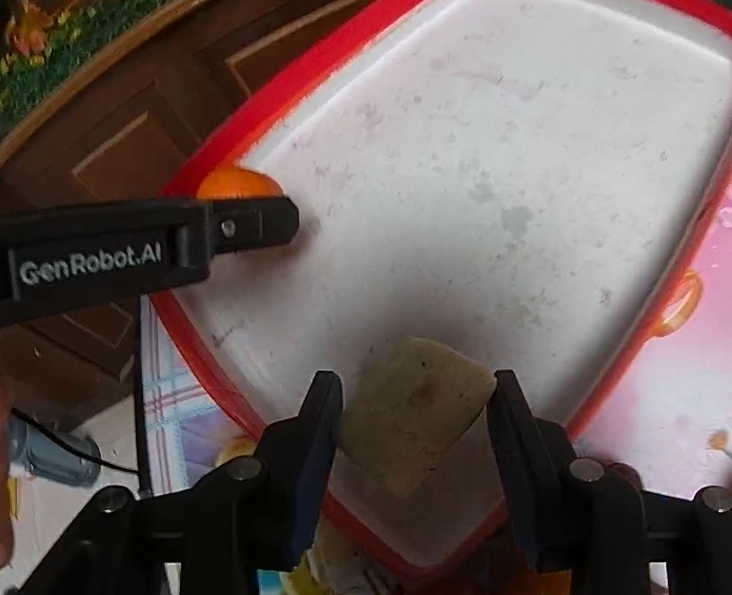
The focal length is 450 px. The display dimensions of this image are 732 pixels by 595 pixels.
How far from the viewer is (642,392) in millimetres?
128

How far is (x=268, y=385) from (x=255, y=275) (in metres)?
0.051

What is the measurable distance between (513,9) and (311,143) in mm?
149

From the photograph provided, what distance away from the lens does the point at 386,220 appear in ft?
0.605

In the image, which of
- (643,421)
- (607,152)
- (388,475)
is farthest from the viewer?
(607,152)

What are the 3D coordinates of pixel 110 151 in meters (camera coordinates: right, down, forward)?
(-0.528, -0.284, 0.784)

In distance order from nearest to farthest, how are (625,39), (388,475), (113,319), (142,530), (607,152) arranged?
(142,530) < (388,475) < (607,152) < (625,39) < (113,319)

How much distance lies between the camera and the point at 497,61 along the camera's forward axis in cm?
20.6

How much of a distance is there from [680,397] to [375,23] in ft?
0.774

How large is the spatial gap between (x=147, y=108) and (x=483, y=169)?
801 millimetres

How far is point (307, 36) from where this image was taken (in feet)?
2.454

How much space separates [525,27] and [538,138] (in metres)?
0.092

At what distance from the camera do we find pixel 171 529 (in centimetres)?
6.8

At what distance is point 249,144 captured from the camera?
21.7 centimetres

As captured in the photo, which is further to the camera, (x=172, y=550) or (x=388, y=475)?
(x=388, y=475)

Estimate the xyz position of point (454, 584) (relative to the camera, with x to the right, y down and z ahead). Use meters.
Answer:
(0.022, 0.081, 0.107)

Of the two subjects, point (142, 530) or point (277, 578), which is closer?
point (142, 530)

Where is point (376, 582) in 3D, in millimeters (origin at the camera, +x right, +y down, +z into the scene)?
(1, 94, 129)

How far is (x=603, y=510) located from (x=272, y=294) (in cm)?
15.2

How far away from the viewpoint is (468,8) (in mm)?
235

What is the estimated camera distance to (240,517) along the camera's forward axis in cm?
6.8

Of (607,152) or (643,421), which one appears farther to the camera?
(607,152)

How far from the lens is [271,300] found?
18.6 centimetres
